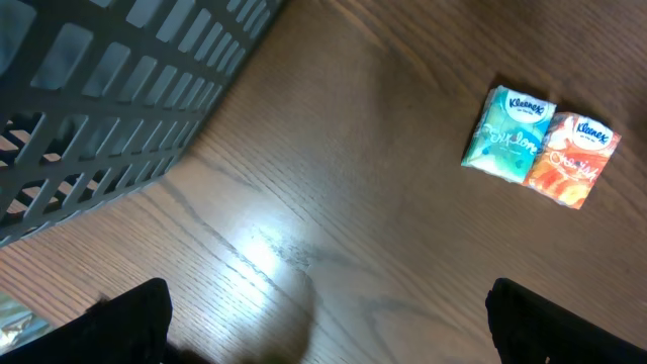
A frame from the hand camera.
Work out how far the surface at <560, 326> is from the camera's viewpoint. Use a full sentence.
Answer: From the lens, the surface at <560, 326> is about 67 millimeters away.
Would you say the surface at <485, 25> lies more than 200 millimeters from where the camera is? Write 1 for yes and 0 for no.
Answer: 1
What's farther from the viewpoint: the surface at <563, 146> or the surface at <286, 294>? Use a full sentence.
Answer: Comparing the surface at <286, 294> and the surface at <563, 146>, the more distant object is the surface at <286, 294>.
